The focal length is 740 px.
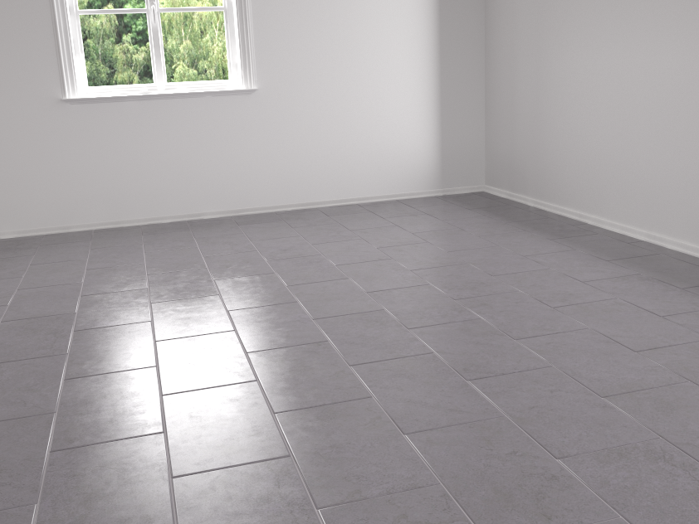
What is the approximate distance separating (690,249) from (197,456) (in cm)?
271

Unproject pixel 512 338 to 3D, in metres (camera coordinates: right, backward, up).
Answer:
(0.58, -2.62, -0.27)

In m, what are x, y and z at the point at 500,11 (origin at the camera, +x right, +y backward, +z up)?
(1.05, -5.09, 1.74)

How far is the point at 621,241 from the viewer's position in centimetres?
390

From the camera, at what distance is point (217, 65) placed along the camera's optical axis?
505 centimetres

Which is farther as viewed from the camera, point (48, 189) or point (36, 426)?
point (48, 189)

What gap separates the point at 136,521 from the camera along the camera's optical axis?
1.64 m

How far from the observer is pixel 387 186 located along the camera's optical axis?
5.40 m

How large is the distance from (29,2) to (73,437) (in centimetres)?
340

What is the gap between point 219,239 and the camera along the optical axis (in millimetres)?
4406

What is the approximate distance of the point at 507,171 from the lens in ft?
17.3

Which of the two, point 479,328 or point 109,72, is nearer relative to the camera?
point 479,328

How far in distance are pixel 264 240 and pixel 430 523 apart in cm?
288

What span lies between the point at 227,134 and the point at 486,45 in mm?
1990

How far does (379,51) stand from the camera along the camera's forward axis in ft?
16.9

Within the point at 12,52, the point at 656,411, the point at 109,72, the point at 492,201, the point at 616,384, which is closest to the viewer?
the point at 656,411

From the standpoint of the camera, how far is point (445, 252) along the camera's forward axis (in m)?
3.85

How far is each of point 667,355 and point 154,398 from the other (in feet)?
5.38

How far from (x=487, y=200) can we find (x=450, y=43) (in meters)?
1.16

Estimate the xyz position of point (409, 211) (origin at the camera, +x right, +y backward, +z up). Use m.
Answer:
(0.41, -4.99, 0.35)

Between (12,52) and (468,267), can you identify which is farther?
(12,52)

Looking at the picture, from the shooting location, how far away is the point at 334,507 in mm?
1657

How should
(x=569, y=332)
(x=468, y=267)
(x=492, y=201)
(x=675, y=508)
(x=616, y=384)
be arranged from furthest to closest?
(x=492, y=201)
(x=468, y=267)
(x=569, y=332)
(x=616, y=384)
(x=675, y=508)
